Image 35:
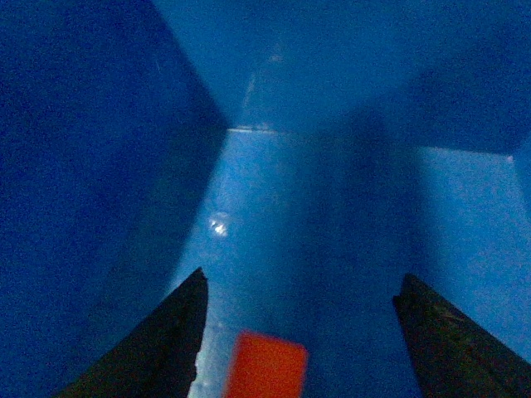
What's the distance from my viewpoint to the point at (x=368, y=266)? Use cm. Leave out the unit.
24.9
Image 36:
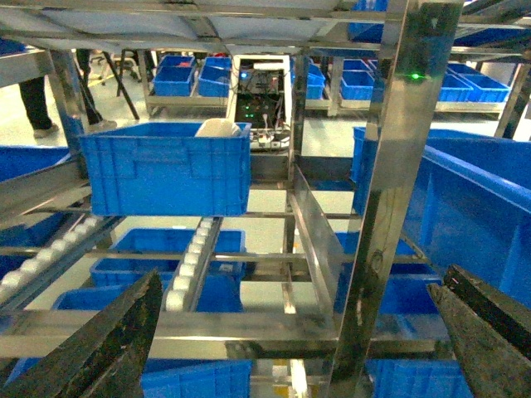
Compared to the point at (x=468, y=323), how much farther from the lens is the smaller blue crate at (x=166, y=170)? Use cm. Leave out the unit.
55.7
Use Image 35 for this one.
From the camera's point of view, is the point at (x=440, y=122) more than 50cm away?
no
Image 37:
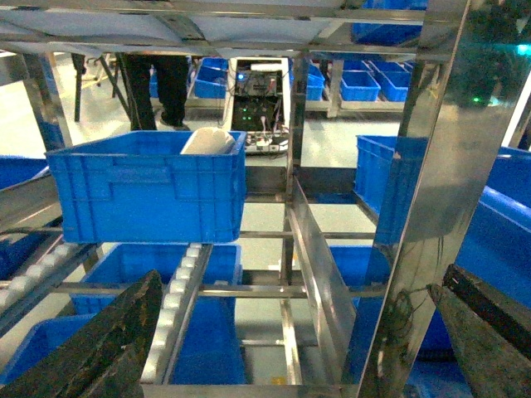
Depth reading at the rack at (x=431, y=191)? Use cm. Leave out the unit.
17.7
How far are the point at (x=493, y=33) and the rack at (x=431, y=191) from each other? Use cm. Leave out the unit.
7.5
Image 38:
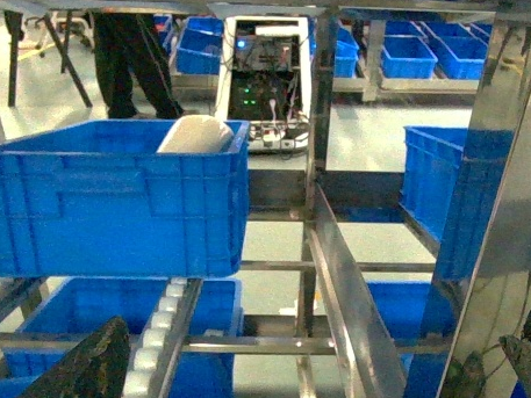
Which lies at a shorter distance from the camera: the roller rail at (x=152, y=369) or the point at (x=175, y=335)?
roller rail at (x=152, y=369)
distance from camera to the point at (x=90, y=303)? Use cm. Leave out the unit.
111.1
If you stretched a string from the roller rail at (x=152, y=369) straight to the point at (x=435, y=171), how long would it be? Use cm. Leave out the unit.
56.9
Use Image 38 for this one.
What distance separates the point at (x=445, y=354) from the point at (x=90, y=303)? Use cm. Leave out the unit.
104.3
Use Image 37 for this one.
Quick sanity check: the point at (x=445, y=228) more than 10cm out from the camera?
yes
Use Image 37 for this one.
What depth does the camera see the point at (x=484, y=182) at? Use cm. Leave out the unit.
17.9
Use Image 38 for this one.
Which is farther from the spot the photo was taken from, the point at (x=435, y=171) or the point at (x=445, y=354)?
point at (x=435, y=171)
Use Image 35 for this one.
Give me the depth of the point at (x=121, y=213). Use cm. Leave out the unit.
26.0
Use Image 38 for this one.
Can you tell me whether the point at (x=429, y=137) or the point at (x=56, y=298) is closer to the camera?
point at (x=429, y=137)
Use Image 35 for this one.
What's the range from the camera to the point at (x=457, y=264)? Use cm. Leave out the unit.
24.8
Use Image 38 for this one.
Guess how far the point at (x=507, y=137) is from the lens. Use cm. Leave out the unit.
16.6
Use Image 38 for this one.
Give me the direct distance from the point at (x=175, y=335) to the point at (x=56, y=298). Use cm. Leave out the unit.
62.9
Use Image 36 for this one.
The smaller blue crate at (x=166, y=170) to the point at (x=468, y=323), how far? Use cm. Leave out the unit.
62.2
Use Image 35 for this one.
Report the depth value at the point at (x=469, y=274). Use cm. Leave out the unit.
24.3
